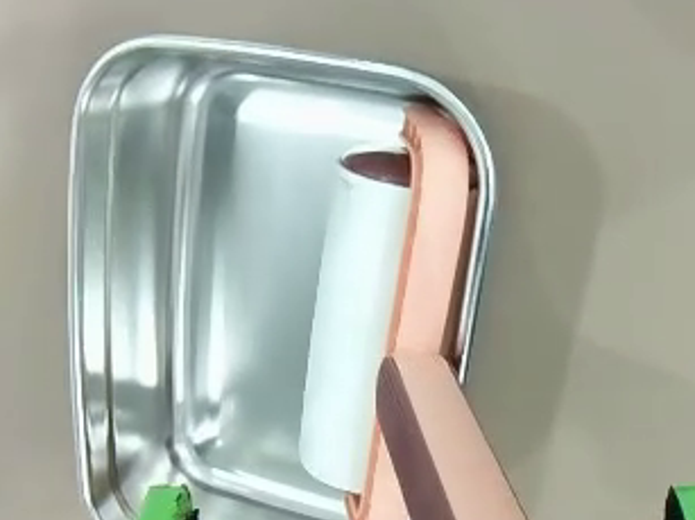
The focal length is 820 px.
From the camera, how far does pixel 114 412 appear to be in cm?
28.5

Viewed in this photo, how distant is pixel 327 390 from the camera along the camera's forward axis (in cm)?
24.5

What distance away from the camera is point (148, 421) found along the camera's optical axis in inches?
12.00

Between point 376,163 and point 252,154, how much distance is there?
0.218 feet

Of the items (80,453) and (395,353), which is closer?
(395,353)

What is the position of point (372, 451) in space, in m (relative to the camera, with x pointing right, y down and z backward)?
(0.007, 0.055, -0.234)

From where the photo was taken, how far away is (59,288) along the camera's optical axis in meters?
0.329

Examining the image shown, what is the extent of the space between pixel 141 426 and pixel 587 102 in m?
0.197

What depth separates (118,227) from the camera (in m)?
0.267

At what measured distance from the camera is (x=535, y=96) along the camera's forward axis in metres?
0.246

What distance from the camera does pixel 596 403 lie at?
0.866 ft

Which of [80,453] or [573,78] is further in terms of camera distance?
[80,453]

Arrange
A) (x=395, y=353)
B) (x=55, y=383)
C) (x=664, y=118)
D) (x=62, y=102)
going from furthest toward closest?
(x=55, y=383) → (x=62, y=102) → (x=664, y=118) → (x=395, y=353)

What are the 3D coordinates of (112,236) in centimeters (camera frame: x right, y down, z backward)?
(-7.7, -0.8, -26.3)

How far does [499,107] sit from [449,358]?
0.084 metres

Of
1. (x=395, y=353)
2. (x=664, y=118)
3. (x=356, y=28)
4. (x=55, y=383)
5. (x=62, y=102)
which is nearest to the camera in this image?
(x=395, y=353)

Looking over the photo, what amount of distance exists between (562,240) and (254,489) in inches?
6.05

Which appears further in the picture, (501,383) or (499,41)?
(501,383)

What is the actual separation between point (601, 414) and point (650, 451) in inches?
0.88

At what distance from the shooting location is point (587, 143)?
0.245 meters

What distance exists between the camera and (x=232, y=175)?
287mm

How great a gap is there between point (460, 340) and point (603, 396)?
0.076 m

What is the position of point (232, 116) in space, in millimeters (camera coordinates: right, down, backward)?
(-41, -50, -281)
